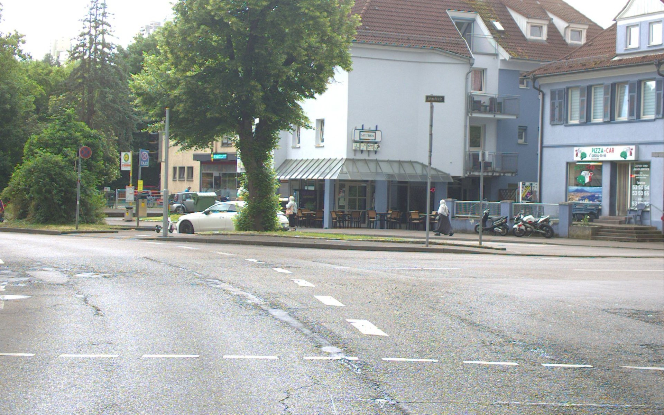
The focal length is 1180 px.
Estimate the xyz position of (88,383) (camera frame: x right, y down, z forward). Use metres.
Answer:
(-1.86, 1.38, 9.13)

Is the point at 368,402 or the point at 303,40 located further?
the point at 303,40

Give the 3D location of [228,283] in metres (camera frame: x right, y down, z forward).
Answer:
(-1.57, 1.23, 18.34)

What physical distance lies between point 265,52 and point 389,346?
26868mm

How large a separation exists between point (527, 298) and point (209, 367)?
29.0 ft

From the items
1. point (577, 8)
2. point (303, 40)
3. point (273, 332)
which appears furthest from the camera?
point (577, 8)

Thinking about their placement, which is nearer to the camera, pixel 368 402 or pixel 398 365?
pixel 368 402

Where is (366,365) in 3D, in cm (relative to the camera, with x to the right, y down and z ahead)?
(31, 138, 1021)

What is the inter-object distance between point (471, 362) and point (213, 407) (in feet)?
11.0

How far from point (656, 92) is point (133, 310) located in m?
38.5

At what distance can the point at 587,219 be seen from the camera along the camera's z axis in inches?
2046

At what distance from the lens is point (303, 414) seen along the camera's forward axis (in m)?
7.92

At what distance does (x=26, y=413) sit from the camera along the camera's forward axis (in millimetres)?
7675

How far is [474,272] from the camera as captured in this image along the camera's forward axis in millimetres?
24163

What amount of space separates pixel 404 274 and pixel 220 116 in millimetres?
16039

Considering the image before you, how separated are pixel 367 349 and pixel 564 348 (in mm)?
2160

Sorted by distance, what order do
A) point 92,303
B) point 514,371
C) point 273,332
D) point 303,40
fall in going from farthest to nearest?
point 303,40
point 92,303
point 273,332
point 514,371

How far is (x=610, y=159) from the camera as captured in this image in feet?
167

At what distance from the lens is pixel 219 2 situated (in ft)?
121

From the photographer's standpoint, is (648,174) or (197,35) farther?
(648,174)

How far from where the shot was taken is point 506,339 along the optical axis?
494 inches

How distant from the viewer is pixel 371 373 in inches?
381

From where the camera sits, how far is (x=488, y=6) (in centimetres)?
6277
